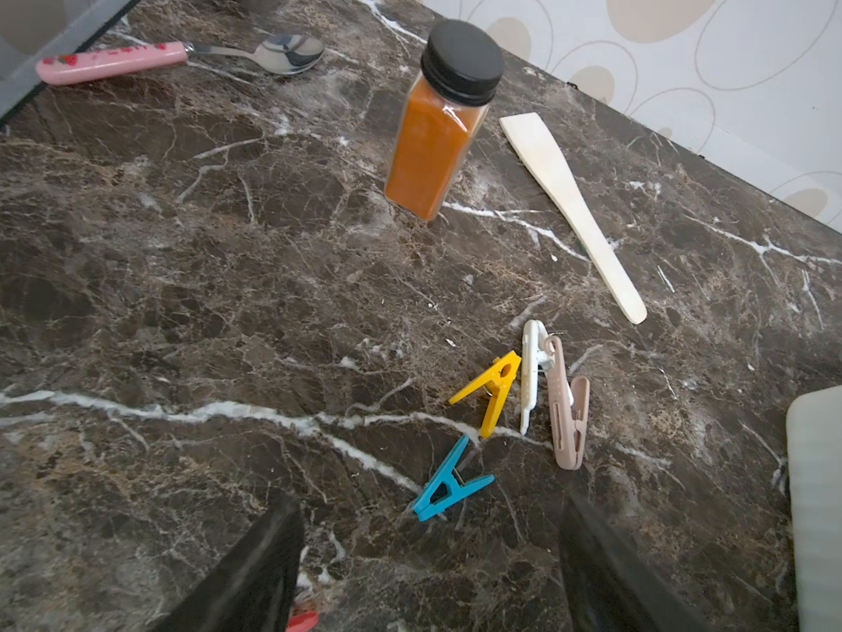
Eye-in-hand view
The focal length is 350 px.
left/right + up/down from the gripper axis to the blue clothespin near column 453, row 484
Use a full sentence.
To center the blue clothespin near column 453, row 484 on the tool axis, the gripper moves 1.4cm to the right and 8.3cm down.
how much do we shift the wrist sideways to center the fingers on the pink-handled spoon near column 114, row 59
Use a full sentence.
To be in line with the pink-handled spoon near column 114, row 59, the fingertips should slide 20.0cm to the left.
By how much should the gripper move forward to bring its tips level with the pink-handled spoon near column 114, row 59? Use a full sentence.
Only counting the approach direction, the pink-handled spoon near column 114, row 59 is forward of the fingertip plane by 20.7cm.
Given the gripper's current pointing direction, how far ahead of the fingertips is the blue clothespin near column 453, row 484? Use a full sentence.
In the pointing direction, the distance still to close between the jaws and the blue clothespin near column 453, row 484 is 7.6cm.
